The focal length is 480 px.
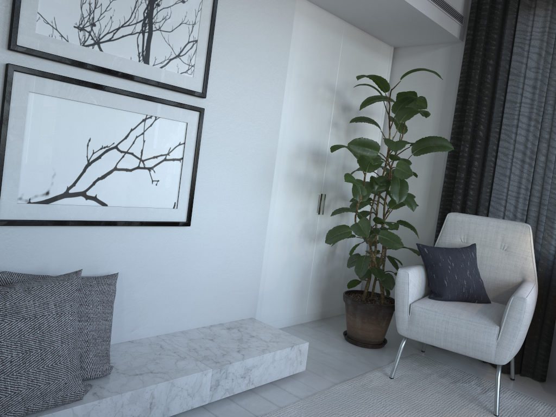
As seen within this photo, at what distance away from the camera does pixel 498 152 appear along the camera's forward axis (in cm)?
275

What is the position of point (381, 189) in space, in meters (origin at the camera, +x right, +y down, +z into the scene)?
(0.56, 0.00, 2.57)

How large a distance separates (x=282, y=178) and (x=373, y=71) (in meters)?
1.09

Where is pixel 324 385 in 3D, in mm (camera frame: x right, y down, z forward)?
(211, 882, 2166)

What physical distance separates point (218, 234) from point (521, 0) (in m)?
2.13

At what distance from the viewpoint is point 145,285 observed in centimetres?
202

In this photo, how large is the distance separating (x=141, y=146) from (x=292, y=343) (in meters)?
1.11

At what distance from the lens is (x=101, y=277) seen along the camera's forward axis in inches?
70.4

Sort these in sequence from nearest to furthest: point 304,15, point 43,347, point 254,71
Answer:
1. point 43,347
2. point 254,71
3. point 304,15

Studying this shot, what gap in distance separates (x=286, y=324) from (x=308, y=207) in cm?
72

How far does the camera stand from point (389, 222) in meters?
2.67

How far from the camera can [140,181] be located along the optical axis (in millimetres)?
1919

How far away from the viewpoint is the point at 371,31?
3.07 metres

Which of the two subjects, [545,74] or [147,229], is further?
[545,74]

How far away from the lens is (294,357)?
7.15 ft

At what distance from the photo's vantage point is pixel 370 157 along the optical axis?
8.17 ft

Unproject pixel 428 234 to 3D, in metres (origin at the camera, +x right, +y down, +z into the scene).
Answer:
(0.98, 0.30, 3.13)

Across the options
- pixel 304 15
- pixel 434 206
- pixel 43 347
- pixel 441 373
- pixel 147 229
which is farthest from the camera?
pixel 434 206

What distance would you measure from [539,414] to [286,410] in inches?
46.0

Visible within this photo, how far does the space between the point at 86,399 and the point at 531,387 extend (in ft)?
7.05

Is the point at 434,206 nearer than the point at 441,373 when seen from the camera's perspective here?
No

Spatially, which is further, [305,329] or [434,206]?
[434,206]

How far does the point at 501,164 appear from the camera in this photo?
2.74 meters
